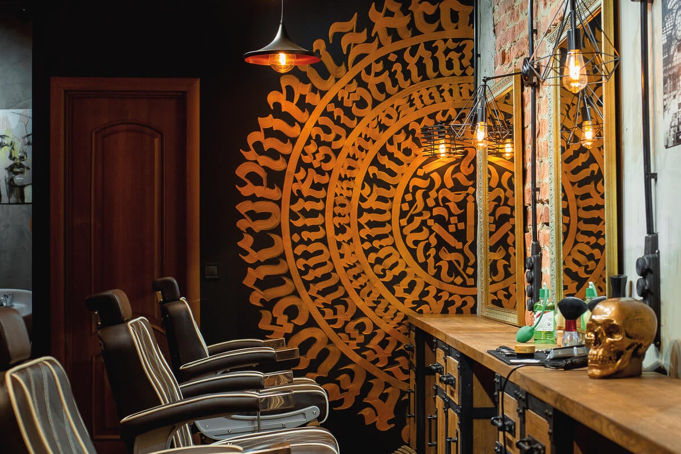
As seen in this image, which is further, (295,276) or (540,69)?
(295,276)

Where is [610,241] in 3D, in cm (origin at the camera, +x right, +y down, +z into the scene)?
(93, 5, 292)

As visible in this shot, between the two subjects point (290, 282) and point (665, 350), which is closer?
point (665, 350)

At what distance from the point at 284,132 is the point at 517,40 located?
1.75m

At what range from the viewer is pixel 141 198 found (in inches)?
222

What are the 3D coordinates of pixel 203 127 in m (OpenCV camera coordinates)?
(-0.85, -0.62, 5.62)

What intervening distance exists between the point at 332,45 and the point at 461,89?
34.3 inches

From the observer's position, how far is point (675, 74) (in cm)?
240

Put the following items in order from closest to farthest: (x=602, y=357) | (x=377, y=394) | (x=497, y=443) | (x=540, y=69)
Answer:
(x=602, y=357) < (x=497, y=443) < (x=540, y=69) < (x=377, y=394)

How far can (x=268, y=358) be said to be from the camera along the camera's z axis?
14.1ft

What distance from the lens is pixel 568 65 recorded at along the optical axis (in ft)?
9.22

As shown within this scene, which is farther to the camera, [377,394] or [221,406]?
[377,394]

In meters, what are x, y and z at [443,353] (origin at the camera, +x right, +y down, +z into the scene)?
(0.47, 0.58, 3.93)

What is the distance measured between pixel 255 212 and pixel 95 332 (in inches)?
108

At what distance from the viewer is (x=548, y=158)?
3.82 m

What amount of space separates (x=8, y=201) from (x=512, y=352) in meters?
5.42

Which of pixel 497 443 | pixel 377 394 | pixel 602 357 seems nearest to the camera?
pixel 602 357

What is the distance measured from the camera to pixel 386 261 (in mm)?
5518

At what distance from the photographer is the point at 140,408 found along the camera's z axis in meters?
2.92

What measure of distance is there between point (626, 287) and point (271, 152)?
10.5 feet

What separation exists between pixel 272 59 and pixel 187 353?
1.68 m

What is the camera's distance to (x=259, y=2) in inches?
222

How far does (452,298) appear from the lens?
5.49 meters
